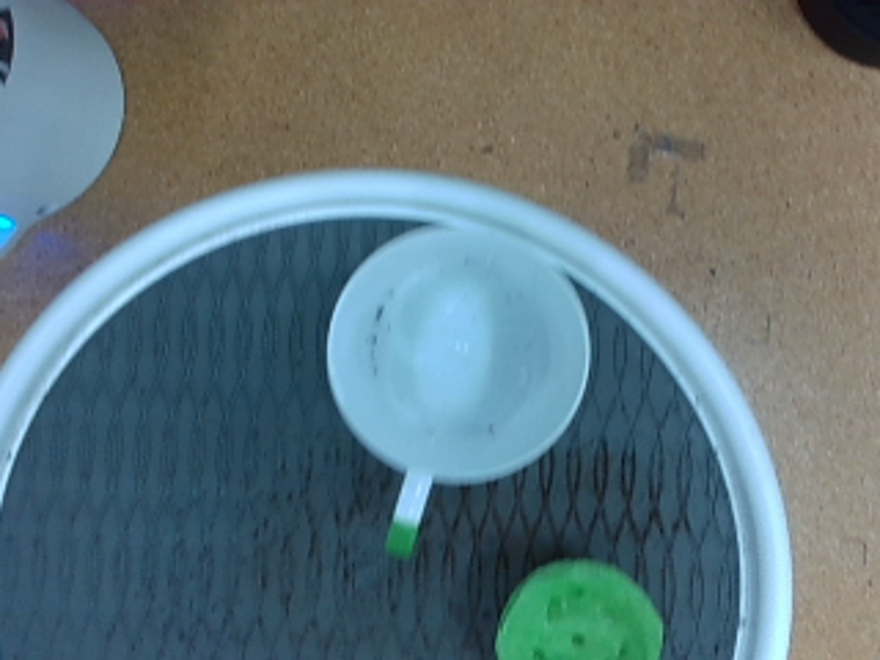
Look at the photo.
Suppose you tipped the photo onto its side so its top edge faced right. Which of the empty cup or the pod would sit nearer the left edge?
The pod
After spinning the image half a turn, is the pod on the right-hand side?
No
